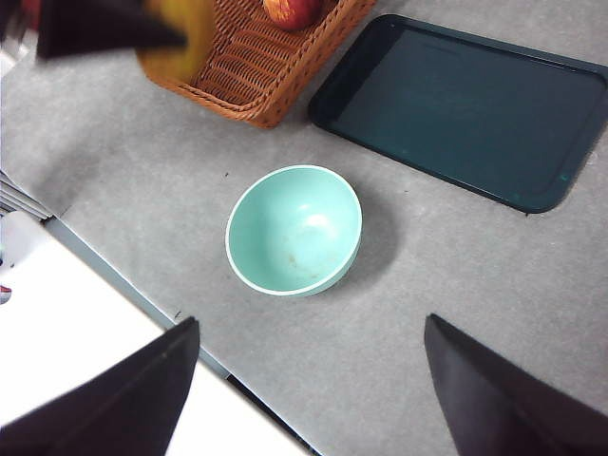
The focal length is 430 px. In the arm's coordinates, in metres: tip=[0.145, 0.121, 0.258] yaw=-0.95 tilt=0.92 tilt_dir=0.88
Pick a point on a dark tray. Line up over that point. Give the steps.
Dark tray: at (455, 105)
Going straight down, the gripper lands at: (412, 415)
Offset right in the image: about 0.073 m
Offset up in the image: about 0.277 m
Image right, in the arm's axes = (cos(yaw), sin(yaw)) = (cos(-0.95), sin(-0.95)) = (0.582, -0.813)
Image up, in the arm's axes = (-sin(yaw), cos(yaw)) = (0.813, 0.582)
Move = offset right * image right + offset up * image up = 0.073 * (0.582, -0.813) + 0.277 * (0.813, 0.582) = (0.268, 0.102) m
Target = tip + move = (0.145, 0.121) + (0.268, 0.102) = (0.413, 0.223) m
Length of the move = sqrt(0.268^2 + 0.102^2) = 0.287 m
Already lined up (within 0.02 m)? 0.287 >= 0.02, so no
